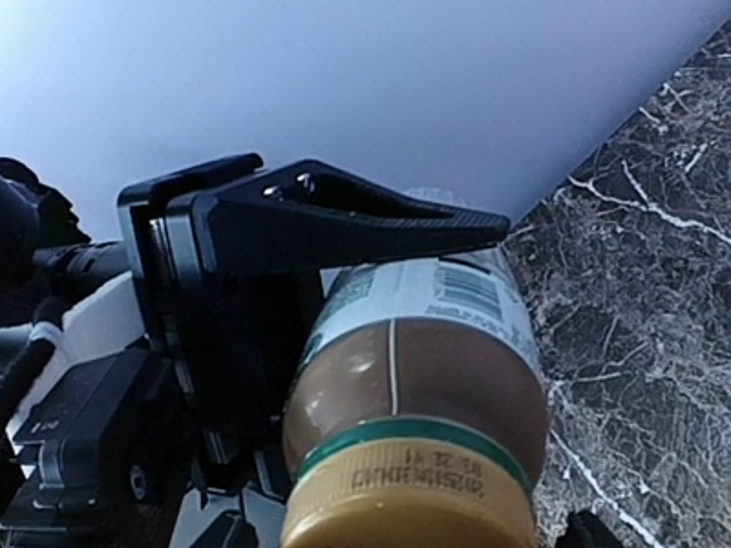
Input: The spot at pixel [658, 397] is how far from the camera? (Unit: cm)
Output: Roughly 45 centimetres from the viewpoint.
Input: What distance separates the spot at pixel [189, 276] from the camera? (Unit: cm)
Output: About 17 centimetres from the camera.
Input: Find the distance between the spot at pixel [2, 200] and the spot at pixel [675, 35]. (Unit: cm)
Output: Close to 74 centimetres.
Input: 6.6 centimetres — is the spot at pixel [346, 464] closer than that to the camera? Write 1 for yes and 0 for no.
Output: 0
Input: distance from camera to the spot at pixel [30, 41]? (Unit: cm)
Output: Roughly 55 centimetres.
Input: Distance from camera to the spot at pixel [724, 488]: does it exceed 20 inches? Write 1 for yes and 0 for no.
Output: 0
